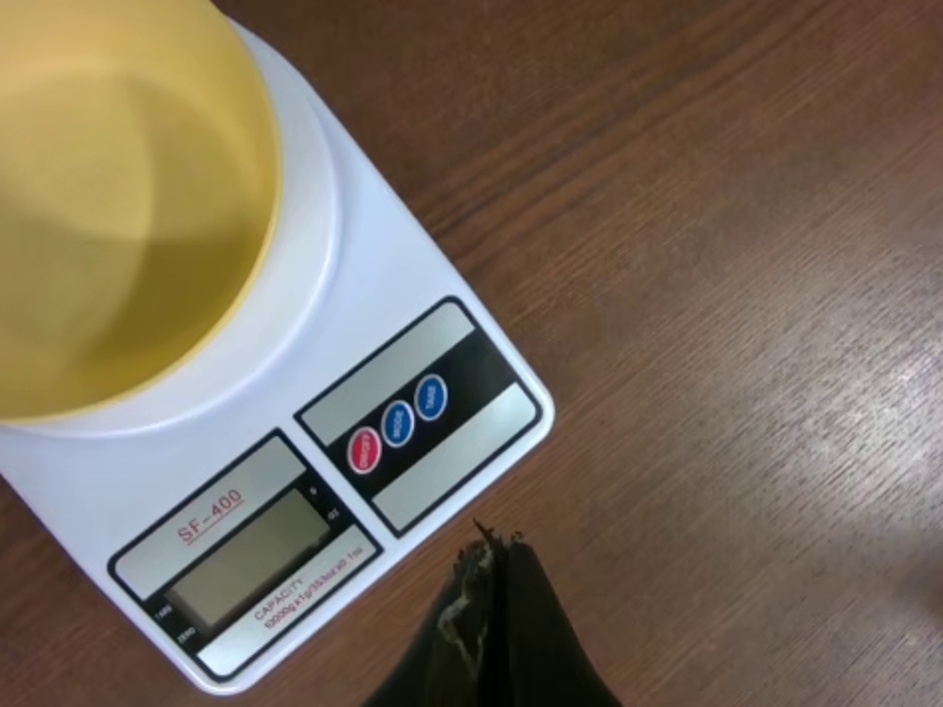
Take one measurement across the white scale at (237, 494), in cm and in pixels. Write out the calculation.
Real span ≈ 15.1 cm
Opposite edges: (47, 528), (411, 218)
Span in pixels = √((411 − 47)² + (528 − 218)²) = 478 px
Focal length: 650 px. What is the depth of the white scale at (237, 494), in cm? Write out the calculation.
Distance from the camera = focal length × real span ÷ span in pixels = 650 × 15.1 ÷ 478 = 20.5 cm
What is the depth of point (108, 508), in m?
0.20
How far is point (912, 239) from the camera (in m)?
0.28
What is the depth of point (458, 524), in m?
0.24
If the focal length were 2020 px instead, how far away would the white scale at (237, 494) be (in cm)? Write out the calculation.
Distance from the camera = focal length × real span ÷ span in pixels = 2020 × 15.1 ÷ 478 = 63.8 cm
